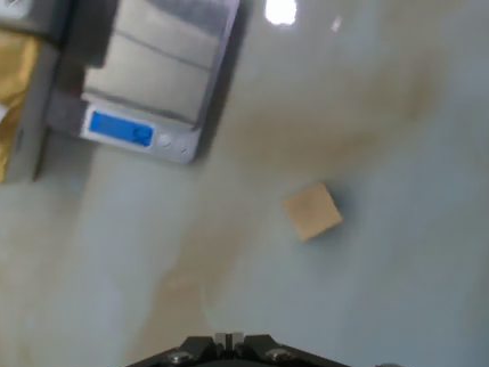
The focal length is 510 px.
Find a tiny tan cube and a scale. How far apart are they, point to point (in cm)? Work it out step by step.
Tiny tan cube: at (311, 210), depth ~ 34.9 cm
Scale: at (147, 92), depth ~ 35.0 cm
Offset across the image ~ 13.7 cm
Depth offset = 35.0 - 34.9 = 0.1 cm
Distance = sqrt(offset across the image**2 + depth offset**2) = sqrt(13.7**2 + 0.1**2) = 13.7 cm
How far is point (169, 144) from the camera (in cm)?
35.2
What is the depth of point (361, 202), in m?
0.364
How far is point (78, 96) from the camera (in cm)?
35.0
